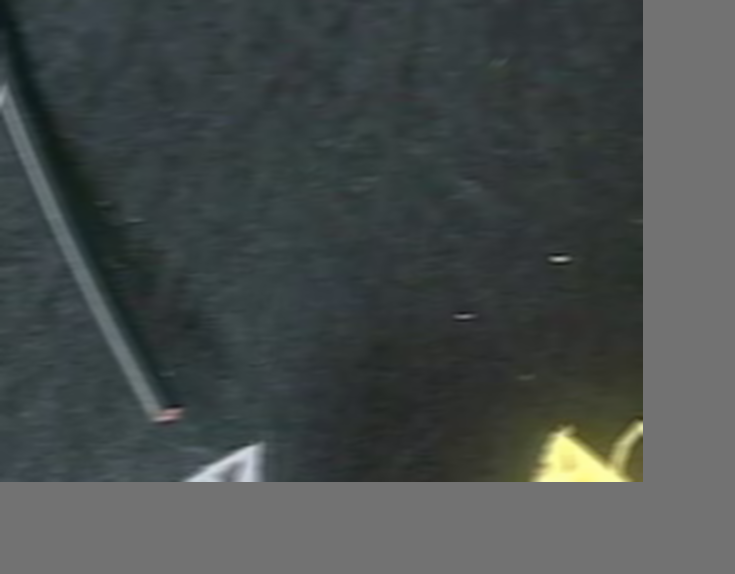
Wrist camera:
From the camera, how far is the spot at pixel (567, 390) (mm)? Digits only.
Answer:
143
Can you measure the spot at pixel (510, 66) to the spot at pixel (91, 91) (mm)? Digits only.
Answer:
60
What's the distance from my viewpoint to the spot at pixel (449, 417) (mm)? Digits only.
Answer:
143
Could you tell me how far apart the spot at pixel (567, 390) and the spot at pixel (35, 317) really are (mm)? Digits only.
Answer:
76
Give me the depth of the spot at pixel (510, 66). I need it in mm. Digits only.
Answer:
150
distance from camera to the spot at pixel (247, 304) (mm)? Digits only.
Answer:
147
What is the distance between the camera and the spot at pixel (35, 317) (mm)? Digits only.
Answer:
148
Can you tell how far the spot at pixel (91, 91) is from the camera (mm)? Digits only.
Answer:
153
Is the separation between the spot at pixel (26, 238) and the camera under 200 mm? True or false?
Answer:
true
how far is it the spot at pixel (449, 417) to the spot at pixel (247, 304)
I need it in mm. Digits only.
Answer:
33
